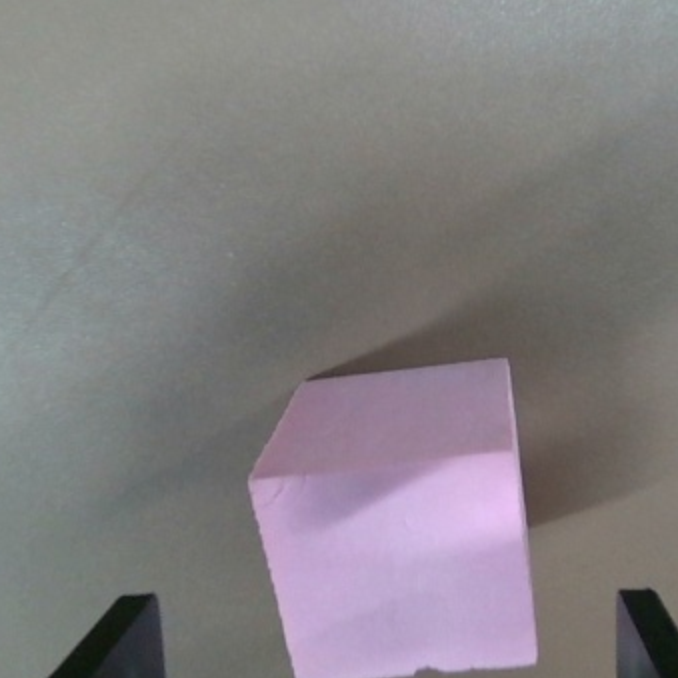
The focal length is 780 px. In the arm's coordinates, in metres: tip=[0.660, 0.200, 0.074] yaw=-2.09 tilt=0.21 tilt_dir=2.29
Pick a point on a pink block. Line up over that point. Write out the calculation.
Pink block: at (387, 479)
Spot straight below the gripper: (403, 539)
Error right in the picture ≈ -0.004 m
Error up in the picture ≈ 0.016 m
Picture right, in the arm's axes = (cos(yaw), sin(yaw)) = (cos(-2.09), sin(-2.09)) = (-0.496, -0.868)
Picture up, in the arm's axes = (-sin(yaw), cos(yaw)) = (0.868, -0.496)
Move = error right · picture right + error up · picture up = -0.004 · (-0.496, -0.868) + 0.016 · (0.868, -0.496) = (0.016, -0.004) m
Goal = tip + move = (0.660, 0.200) + (0.016, -0.004) = (0.676, 0.196) m
Distance to move = √(0.016² + (-0.004)²) = 0.016 m
Lined up to begin with (within 0.02 m)? 0.016 < 0.02, so yes
